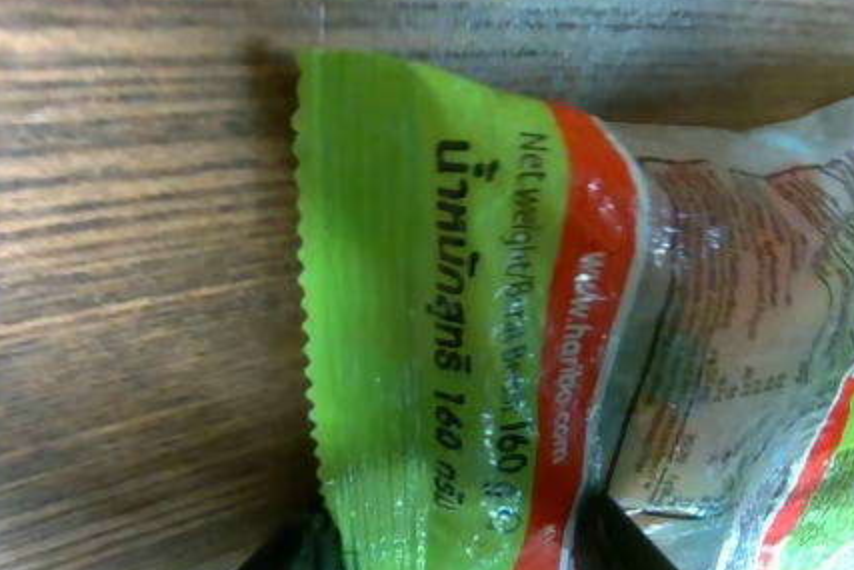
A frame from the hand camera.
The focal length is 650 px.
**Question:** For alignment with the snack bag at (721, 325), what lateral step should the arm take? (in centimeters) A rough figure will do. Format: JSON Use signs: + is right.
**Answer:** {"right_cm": 4}

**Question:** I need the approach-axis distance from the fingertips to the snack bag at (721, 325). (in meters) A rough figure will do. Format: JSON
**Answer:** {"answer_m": 0.01}

